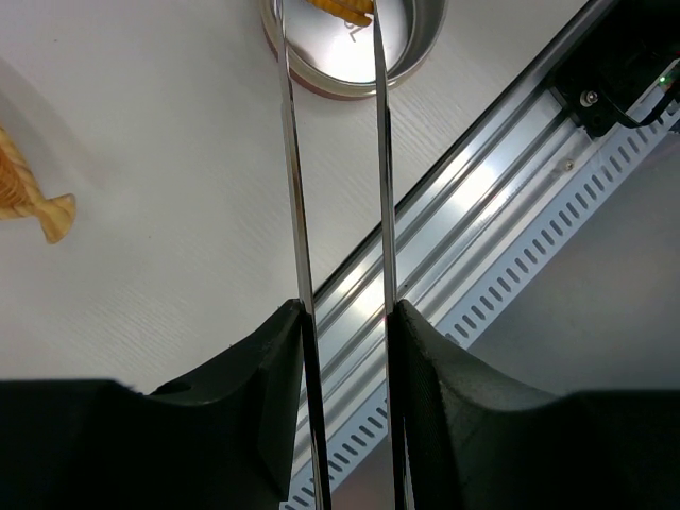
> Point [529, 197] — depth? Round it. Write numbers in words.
thirty-five centimetres
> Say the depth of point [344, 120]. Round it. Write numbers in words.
thirty-one centimetres
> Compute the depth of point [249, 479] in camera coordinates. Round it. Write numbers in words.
seven centimetres
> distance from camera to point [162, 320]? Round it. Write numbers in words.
thirty-one centimetres
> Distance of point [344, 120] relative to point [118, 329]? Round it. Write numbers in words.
twenty-three centimetres
